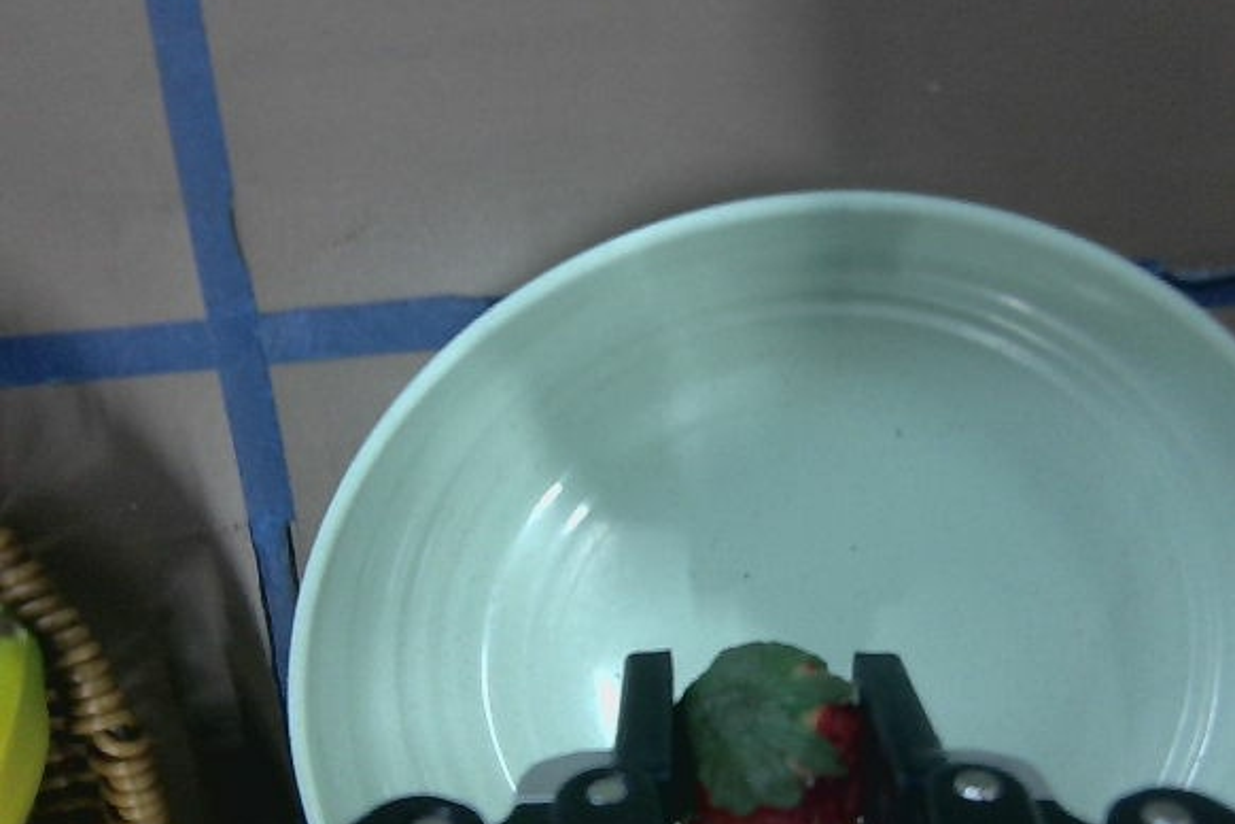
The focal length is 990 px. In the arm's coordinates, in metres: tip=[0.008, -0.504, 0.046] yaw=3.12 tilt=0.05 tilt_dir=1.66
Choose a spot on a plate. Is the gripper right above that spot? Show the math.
Plate: at (837, 423)
Going straight down, the gripper lands at: (767, 712)
Offset right in the picture ≈ 0.015 m
Offset up in the picture ≈ 0.039 m
Picture right, in the arm's axes = (cos(yaw), sin(yaw)) = (cos(3.12), sin(3.12)) = (-1.000, 0.022)
Picture up, in the arm's axes = (-sin(yaw), cos(yaw)) = (-0.022, -1.000)
Move = offset right × picture right + offset up × picture up = 0.015 × (-1.000, 0.022) + 0.039 × (-0.022, -1.000) = (-0.016, -0.039) m
Goal = tip + move = (0.008, -0.504) + (-0.016, -0.039) = (-0.008, -0.543) m
Distance to move = √((-0.016)² + (-0.039)²) = 0.042 m
Lined up (within 0.02 m)? 0.042 ≥ 0.02, so no
